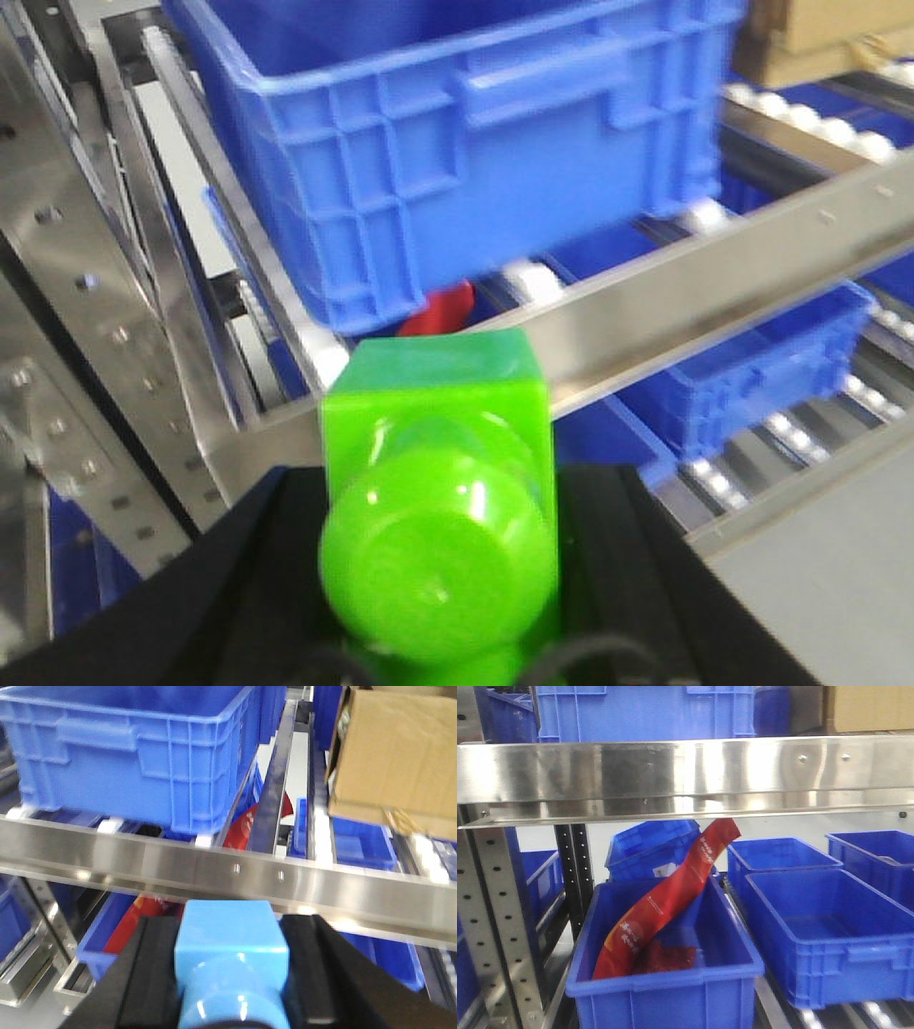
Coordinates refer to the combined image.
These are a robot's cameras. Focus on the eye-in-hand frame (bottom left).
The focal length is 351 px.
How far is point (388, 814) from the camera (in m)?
0.55
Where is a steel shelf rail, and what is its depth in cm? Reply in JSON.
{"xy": [214, 864], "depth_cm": 47.8}
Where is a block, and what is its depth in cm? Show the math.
Pixel: (230, 946)
Edge pixels: (174, 964), (288, 964)
Size in pixels = 288 - 174 = 114 px
Physical size ≈ 3.0 cm
Depth = focal length * physical size / size in pixels = 351 * 3.0 / 114 = 9.2 cm
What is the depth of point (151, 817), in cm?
52.9
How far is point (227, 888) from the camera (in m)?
0.49
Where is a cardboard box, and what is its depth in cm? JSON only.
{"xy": [400, 750], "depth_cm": 48.9}
